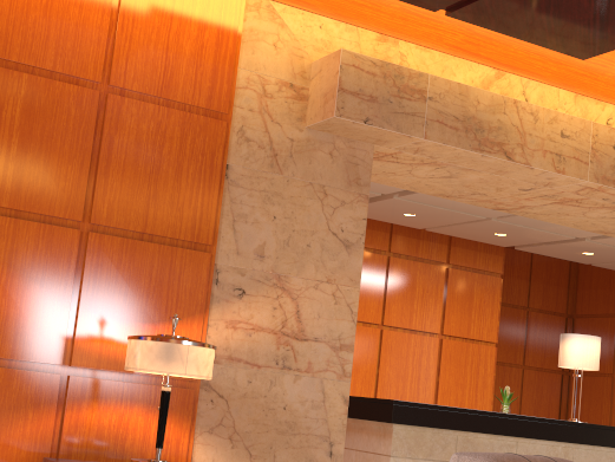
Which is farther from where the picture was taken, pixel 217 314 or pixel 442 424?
pixel 442 424

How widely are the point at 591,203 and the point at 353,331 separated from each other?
2.37 metres

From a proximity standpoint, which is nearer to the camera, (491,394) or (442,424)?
(442,424)

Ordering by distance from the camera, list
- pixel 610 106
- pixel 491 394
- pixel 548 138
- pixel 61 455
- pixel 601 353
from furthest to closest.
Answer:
pixel 601 353
pixel 491 394
pixel 610 106
pixel 548 138
pixel 61 455

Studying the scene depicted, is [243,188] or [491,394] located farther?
[491,394]

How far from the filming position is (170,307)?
597cm

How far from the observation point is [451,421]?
8792 mm

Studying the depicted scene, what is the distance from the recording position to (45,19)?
5.76 m

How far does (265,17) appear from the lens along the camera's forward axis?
21.4ft

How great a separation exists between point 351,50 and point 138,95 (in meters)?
1.53

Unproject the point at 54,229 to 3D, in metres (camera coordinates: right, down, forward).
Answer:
(-1.39, -0.01, 5.68)

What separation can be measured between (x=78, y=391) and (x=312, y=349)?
152 cm

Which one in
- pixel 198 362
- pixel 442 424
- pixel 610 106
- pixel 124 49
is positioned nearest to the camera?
pixel 198 362

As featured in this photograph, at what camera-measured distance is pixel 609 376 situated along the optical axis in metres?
14.1

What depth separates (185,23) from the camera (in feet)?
20.3

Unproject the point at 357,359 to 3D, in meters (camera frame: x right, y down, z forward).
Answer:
(0.52, 1.37, 11.12)

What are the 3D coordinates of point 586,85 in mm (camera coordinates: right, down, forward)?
(2030, -1058, 7772)

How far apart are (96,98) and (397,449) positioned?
419 centimetres

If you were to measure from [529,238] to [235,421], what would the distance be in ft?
17.6

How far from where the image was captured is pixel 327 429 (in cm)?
646

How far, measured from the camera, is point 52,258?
5653 millimetres

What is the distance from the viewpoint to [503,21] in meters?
6.00

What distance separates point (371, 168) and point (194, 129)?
1.27 m
